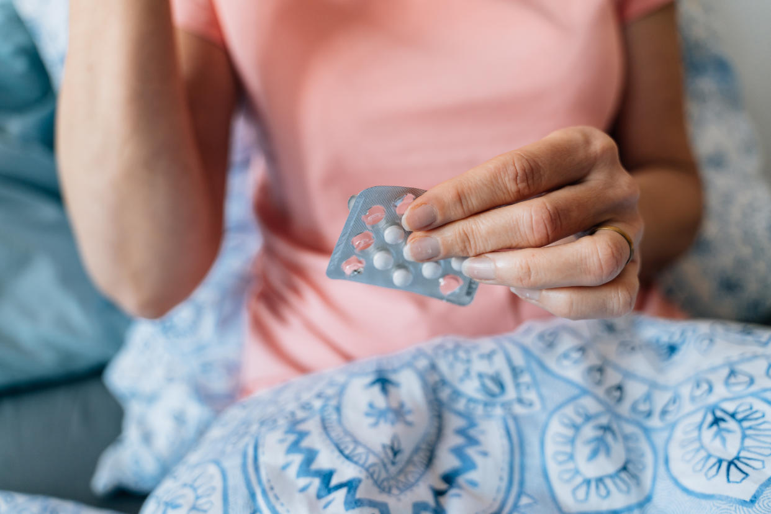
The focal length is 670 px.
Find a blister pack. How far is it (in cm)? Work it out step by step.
Position in the image: (387, 246)
Edges: (349, 216), (467, 304)
Size in the image = √((467 - 349)² + (304 - 216)²) = 147 px
Physical size ≈ 6.3 cm
Distance from the camera = focal length × physical size / size in the image = 670 × 6.3 / 147 = 28.7 cm
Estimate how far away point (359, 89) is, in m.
0.393
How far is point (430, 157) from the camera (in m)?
0.409
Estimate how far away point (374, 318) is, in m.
0.417
